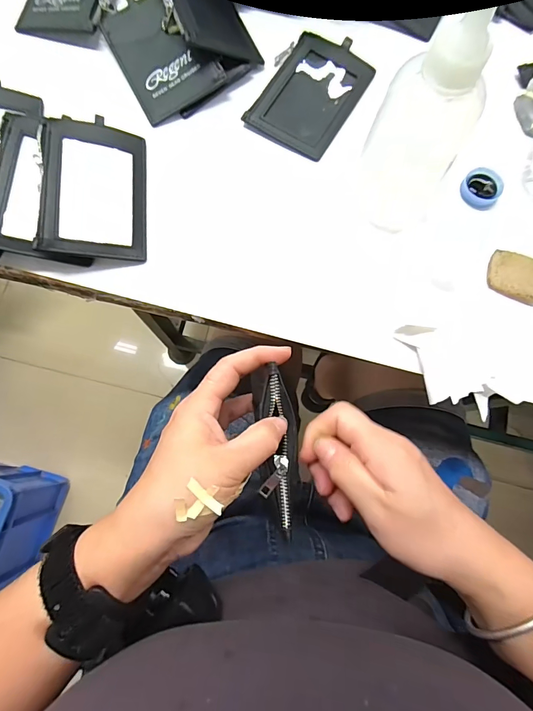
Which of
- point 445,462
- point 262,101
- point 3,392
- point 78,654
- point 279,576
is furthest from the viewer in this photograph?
point 3,392

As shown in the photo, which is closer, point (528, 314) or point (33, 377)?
point (528, 314)

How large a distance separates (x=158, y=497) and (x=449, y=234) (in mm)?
279

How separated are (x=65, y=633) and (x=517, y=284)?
35.2 cm

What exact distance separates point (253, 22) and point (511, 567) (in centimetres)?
45.9

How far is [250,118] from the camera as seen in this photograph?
1.004 feet

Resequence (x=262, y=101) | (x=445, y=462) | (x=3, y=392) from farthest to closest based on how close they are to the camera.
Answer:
(x=3, y=392), (x=445, y=462), (x=262, y=101)

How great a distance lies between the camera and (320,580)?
0.263 m

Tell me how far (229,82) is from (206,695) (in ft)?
1.328

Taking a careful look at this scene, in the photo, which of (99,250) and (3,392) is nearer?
(99,250)

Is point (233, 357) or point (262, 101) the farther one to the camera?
point (262, 101)

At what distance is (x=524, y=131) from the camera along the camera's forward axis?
1.031 feet

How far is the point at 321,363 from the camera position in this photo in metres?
0.811

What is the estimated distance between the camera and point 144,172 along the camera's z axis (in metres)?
0.298

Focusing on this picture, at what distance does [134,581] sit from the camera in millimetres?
189

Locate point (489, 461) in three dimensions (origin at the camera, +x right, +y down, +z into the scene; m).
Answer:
(0.657, 0.311, 1.093)

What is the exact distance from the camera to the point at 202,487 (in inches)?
7.45

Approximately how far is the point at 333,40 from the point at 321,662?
0.448 metres

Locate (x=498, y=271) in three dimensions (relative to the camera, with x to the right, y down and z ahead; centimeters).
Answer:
(17.4, -6.3, 27.8)

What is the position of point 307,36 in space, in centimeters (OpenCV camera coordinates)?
(3.6, -28.1, 32.7)

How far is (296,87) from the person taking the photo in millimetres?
314

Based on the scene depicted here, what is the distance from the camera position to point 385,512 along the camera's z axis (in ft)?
0.639

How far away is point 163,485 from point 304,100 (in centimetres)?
31.9
